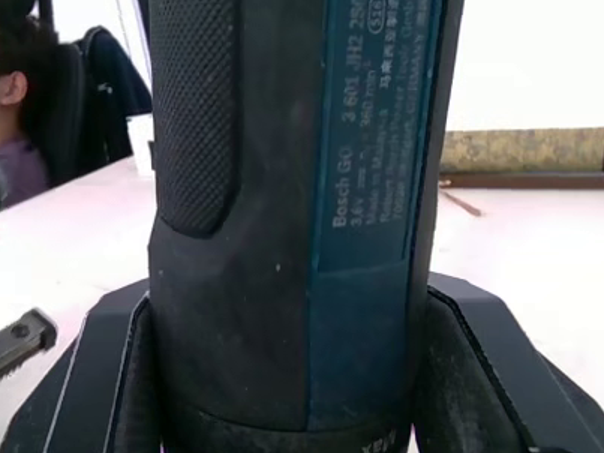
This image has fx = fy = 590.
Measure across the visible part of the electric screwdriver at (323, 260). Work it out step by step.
Actual span ≈ 3.5 cm
Opposite edges: (150, 260), (429, 260)
Apparent span = 429 − 150 = 279 px
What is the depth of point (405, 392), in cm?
7.7
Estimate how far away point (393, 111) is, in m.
0.06
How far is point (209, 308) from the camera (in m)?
0.07
